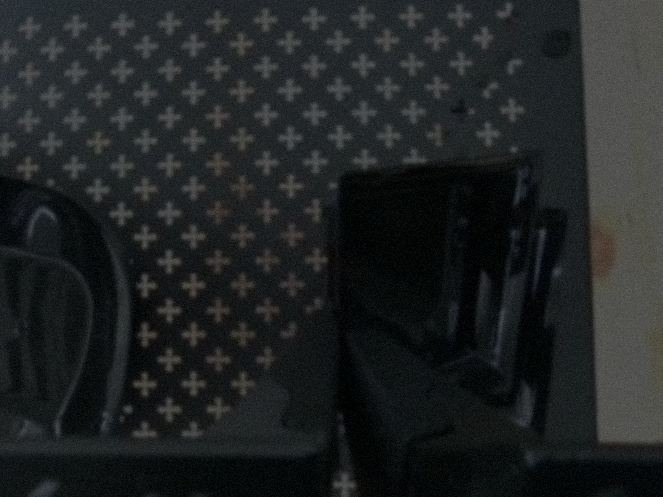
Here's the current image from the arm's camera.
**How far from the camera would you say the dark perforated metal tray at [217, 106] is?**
166 mm

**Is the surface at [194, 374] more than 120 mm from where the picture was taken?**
yes

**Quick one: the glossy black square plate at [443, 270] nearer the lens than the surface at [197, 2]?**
yes

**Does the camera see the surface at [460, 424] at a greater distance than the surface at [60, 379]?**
no

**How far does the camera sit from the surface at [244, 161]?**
166 mm

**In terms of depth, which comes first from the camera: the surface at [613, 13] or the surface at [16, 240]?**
the surface at [16, 240]

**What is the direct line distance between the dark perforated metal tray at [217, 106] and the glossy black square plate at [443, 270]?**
91 mm

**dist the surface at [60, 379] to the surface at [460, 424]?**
132 mm

